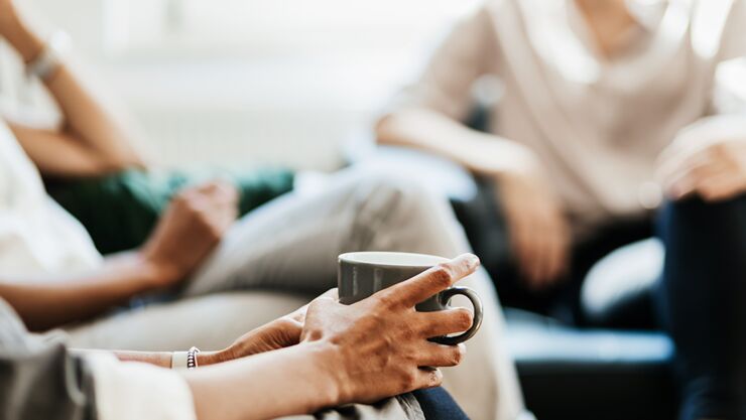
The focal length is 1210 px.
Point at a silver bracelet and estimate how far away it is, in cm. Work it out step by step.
Position in the image: (48, 57)
Opposite edges: (34, 77), (66, 33)
Apparent size = √((66 − 34)² + (77 − 33)²) = 54 px
Actual size ≈ 6.9 cm
Depth = focal length × actual size ÷ apparent size = 1210 × 6.9 ÷ 54 = 154.6 cm
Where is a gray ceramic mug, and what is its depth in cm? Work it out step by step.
Position in the image: (395, 272)
Opposite edges: (339, 261), (482, 314)
Apparent size = √((482 − 339)² + (314 − 261)²) = 153 px
Actual size ≈ 11.9 cm
Depth = focal length × actual size ÷ apparent size = 1210 × 11.9 ÷ 153 = 94.1 cm
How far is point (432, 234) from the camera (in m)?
1.22
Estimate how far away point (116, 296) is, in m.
1.35
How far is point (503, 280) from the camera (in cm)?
164.8
